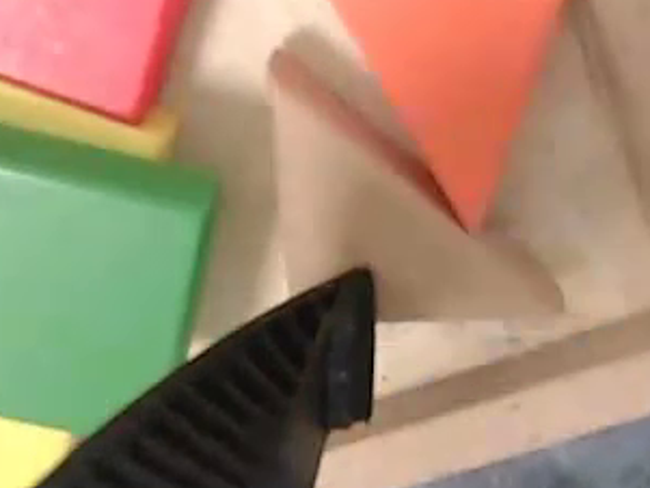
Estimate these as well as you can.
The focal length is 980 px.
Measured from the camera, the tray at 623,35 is 102 mm away.
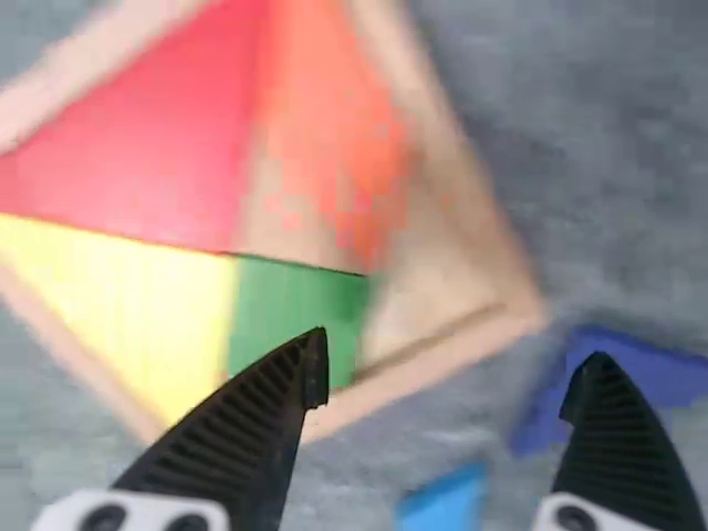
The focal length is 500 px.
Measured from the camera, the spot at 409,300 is 140 mm away.
